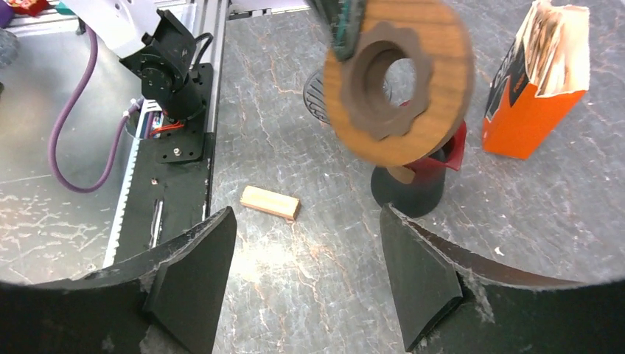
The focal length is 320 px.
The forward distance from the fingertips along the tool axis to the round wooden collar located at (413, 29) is 0.088 m.
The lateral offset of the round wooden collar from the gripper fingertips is 0.056 m to the right.
